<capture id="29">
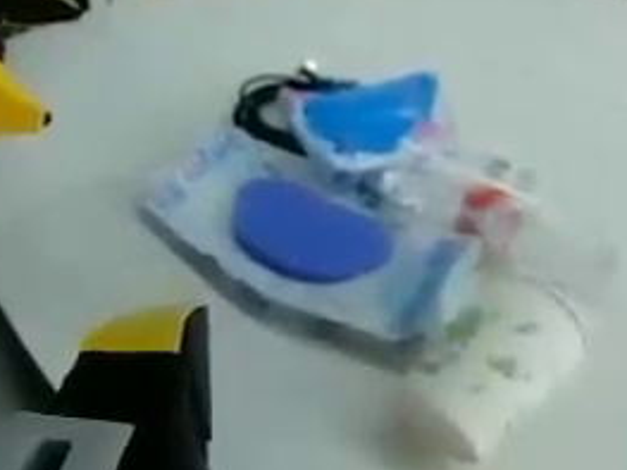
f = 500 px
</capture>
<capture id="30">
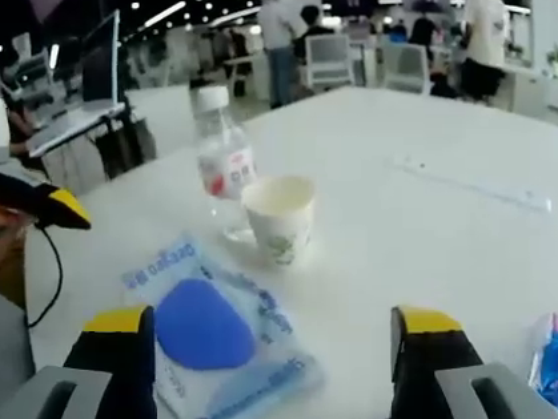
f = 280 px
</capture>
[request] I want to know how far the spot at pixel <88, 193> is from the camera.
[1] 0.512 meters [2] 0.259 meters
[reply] 1
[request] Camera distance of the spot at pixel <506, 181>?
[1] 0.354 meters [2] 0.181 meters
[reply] 1
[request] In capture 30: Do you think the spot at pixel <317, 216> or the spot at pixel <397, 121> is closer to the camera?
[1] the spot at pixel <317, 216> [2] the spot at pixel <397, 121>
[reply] 1
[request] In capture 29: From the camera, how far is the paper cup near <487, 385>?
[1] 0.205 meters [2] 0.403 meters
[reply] 1
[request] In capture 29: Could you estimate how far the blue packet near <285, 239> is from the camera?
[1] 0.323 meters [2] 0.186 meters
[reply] 1
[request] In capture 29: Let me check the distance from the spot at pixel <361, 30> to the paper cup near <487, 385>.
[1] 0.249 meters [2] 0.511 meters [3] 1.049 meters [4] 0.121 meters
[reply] 2
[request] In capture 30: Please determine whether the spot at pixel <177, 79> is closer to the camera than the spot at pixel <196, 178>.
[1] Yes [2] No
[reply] 2
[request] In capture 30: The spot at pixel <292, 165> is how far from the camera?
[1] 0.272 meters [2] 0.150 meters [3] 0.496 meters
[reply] 3
